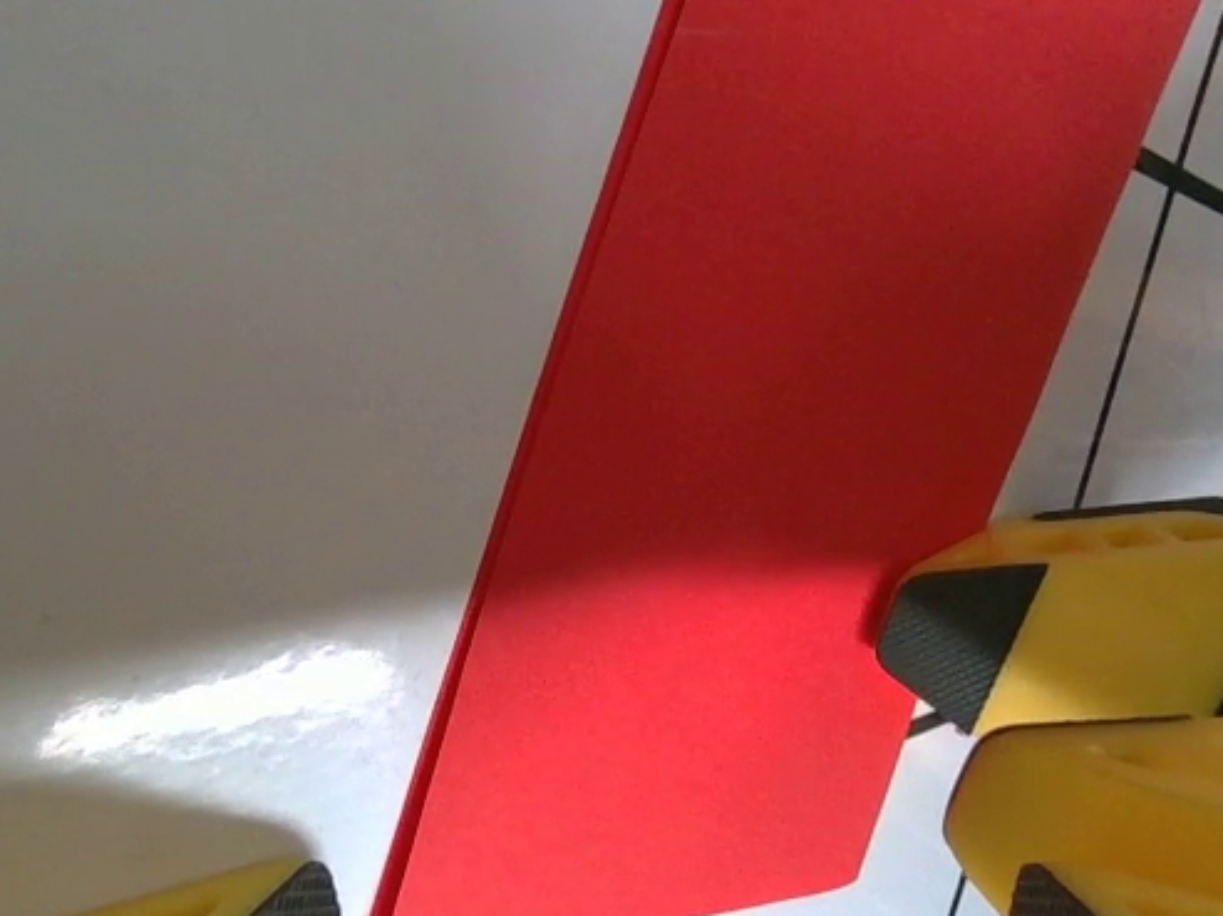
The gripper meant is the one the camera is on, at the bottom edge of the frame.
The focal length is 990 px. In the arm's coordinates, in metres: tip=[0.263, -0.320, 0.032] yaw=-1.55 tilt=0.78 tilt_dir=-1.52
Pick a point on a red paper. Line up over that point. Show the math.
Red paper: at (879, 142)
Going straight down, the gripper lands at: (523, 792)
Error right in the image ≈ 0.055 m
Error up in the image ≈ 0.065 m
Image right, in the arm's axes = (cos(yaw), sin(yaw)) = (cos(-1.55), sin(-1.55)) = (0.021, -1.000)
Image up, in the arm's axes = (-sin(yaw), cos(yaw)) = (1.000, 0.021)
Move = error right × image right + error up × image up = 0.055 × (0.021, -1.000) + 0.065 × (1.000, 0.021) = (0.066, -0.054) m
New position = tip + move = (0.263, -0.320) + (0.066, -0.054) = (0.329, -0.374) m
Length of the move = √(0.066² + (-0.054)²) = 0.085 m
Lined up to begin with (within 0.02 m)? 0.085 ≥ 0.02, so no
